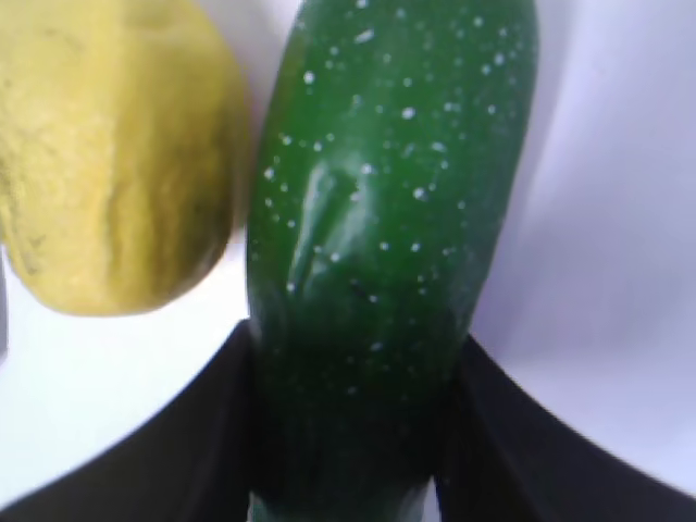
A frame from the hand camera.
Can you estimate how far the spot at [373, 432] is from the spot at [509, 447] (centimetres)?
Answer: approx 2.5 centimetres
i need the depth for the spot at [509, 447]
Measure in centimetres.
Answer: Estimated at 7.1 centimetres.
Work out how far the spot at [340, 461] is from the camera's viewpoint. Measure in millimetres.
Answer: I'd estimate 91 millimetres.
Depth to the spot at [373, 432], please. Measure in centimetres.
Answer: I'd say 8.8 centimetres.
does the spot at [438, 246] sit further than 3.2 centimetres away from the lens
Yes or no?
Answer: Yes
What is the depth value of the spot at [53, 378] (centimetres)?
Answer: 16.2 centimetres from the camera.
